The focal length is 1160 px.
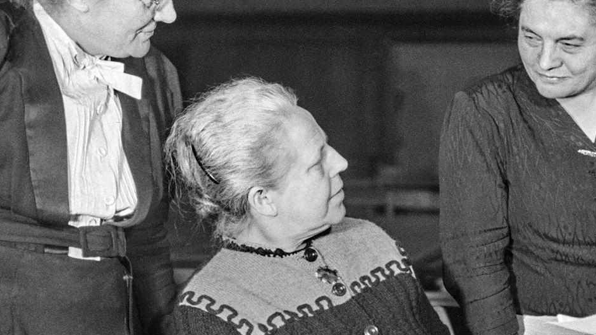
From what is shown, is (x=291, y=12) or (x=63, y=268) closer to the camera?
(x=63, y=268)

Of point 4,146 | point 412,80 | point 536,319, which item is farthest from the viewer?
point 412,80

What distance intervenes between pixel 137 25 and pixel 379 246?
1.71ft

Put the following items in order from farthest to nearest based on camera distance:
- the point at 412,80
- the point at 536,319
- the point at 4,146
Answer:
the point at 412,80
the point at 536,319
the point at 4,146

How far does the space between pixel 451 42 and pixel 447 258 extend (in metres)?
0.93

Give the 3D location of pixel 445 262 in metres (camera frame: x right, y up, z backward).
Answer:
(0.27, -0.18, -2.14)

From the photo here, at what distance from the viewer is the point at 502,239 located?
211cm

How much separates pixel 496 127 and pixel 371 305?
0.48 m

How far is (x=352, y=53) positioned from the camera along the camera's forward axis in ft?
9.74

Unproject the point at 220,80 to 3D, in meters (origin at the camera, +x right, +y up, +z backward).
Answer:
(-0.20, 0.22, -3.05)

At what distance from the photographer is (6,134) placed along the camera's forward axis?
5.66 feet

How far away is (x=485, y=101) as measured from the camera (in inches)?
83.9

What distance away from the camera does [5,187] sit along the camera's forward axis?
1734 millimetres

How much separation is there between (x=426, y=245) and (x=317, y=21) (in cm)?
64

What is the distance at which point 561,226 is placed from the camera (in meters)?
2.08

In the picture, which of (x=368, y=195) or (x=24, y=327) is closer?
(x=24, y=327)

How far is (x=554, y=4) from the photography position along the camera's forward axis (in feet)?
6.44

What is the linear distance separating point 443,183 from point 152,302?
0.57 metres

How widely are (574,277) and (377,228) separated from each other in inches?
16.4

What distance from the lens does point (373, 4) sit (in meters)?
2.96

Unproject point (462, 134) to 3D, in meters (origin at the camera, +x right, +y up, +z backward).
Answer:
(0.30, 0.06, -2.12)

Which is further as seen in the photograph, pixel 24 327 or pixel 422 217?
pixel 422 217

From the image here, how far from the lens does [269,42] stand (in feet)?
9.90
